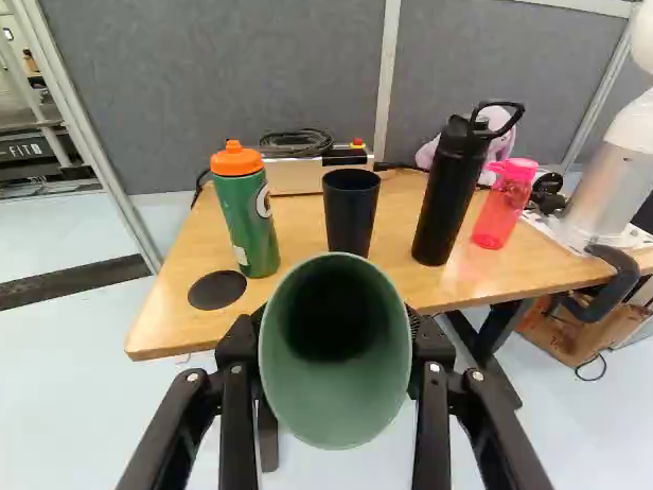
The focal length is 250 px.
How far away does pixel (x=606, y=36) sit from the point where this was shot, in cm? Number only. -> 80
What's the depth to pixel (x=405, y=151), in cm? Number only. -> 93
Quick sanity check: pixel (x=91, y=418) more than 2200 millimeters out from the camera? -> no
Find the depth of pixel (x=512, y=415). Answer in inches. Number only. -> 4
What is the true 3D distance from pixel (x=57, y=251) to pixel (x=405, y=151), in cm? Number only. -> 231
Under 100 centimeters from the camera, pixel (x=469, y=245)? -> yes
